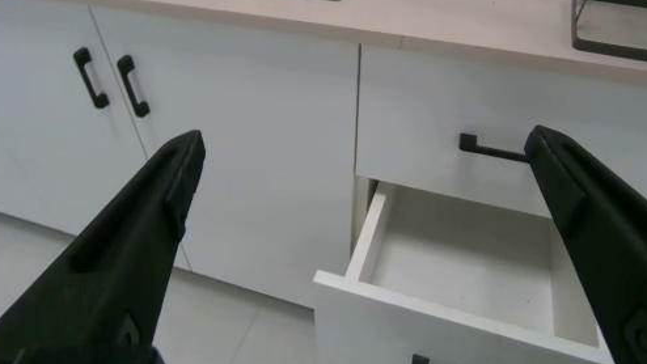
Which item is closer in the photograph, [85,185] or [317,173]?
[317,173]

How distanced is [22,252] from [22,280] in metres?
0.089

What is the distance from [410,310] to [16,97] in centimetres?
77.2

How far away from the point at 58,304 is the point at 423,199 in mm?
788

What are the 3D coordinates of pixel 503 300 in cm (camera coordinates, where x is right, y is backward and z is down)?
(29.2, -69.3, 19.2)

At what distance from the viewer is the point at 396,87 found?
523mm

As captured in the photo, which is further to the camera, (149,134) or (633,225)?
(149,134)

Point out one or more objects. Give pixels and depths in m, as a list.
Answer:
- open drawer (445, 312): 0.488 m

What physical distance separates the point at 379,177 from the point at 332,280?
0.183 m

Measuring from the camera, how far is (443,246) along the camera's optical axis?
0.763m

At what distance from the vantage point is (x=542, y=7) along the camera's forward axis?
0.518m

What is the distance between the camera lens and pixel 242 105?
0.619 meters

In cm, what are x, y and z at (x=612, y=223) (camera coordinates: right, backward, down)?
(6.3, -9.1, 0.9)

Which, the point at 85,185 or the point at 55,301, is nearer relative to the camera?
the point at 55,301

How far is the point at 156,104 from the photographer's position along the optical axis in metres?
0.674

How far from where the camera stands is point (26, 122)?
0.822m

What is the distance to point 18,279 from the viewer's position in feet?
3.642

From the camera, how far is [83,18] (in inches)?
23.90
